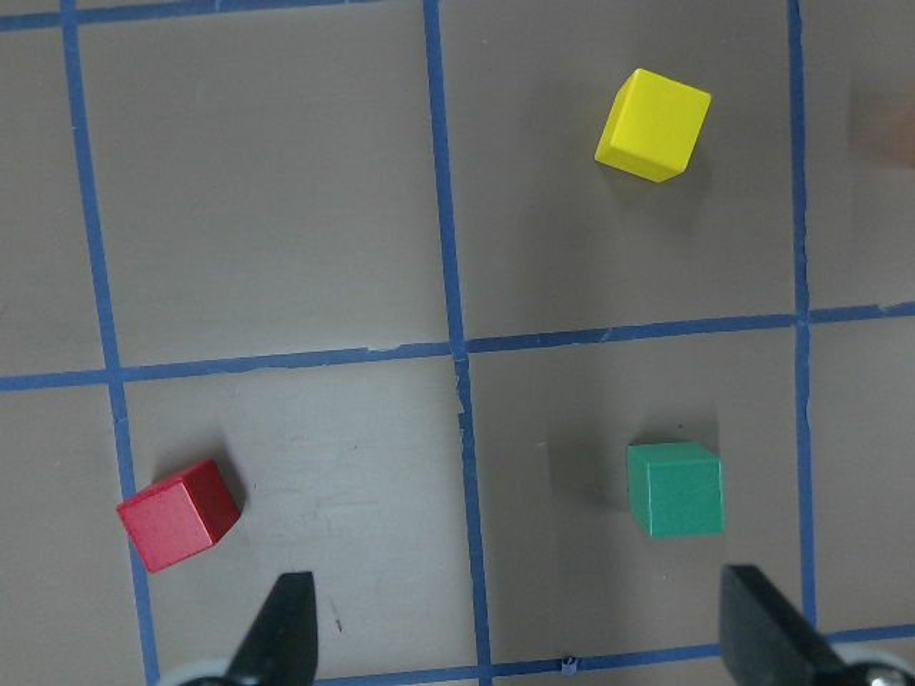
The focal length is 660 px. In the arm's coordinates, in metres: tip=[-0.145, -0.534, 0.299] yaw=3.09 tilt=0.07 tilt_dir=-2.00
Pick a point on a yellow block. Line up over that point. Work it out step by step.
Yellow block: at (655, 120)
Going straight down, the gripper lands at: (471, 405)
Offset right in the picture ≈ 0.112 m
Offset up in the picture ≈ 0.180 m
Picture right, in the arm's axes = (cos(yaw), sin(yaw)) = (cos(3.09), sin(3.09)) = (-0.999, 0.052)
Picture up, in the arm's axes = (-sin(yaw), cos(yaw)) = (-0.052, -0.999)
Move = offset right * picture right + offset up * picture up = 0.112 * (-0.999, 0.052) + 0.180 * (-0.052, -0.999) = (-0.121, -0.174) m
Target = tip + move = (-0.145, -0.534) + (-0.121, -0.174) = (-0.266, -0.708) m
Distance to move = sqrt((-0.121)^2 + (-0.174)^2) = 0.212 m
Already lined up (within 0.02 m)? 0.212 >= 0.02, so no
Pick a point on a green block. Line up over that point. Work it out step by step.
Green block: at (675, 478)
Going straight down, the gripper lands at: (471, 405)
Offset right in the picture ≈ 0.127 m
Offset up in the picture ≈ -0.041 m
Picture right, in the arm's axes = (cos(yaw), sin(yaw)) = (cos(3.09), sin(3.09)) = (-0.999, 0.052)
Picture up, in the arm's axes = (-sin(yaw), cos(yaw)) = (-0.052, -0.999)
Move = offset right * picture right + offset up * picture up = 0.127 * (-0.999, 0.052) + (-0.041) * (-0.052, -0.999) = (-0.125, 0.048) m
Target = tip + move = (-0.145, -0.534) + (-0.125, 0.048) = (-0.270, -0.486) m
Distance to move = sqrt((-0.125)^2 + 0.048^2) = 0.134 m
Already lined up (within 0.02 m)? 0.134 >= 0.02, so no
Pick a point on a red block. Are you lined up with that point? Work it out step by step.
Red block: at (176, 518)
Going straight down, the gripper lands at: (471, 405)
Offset right in the picture ≈ -0.190 m
Offset up in the picture ≈ -0.061 m
Picture right, in the arm's axes = (cos(yaw), sin(yaw)) = (cos(3.09), sin(3.09)) = (-0.999, 0.052)
Picture up, in the arm's axes = (-sin(yaw), cos(yaw)) = (-0.052, -0.999)
Move = offset right * picture right + offset up * picture up = -0.190 * (-0.999, 0.052) + (-0.061) * (-0.052, -0.999) = (0.193, 0.051) m
Target = tip + move = (-0.145, -0.534) + (0.193, 0.051) = (0.048, -0.483) m
Distance to move = sqrt(0.193^2 + 0.051^2) = 0.200 m
Lined up (within 0.02 m)? 0.200 >= 0.02, so no
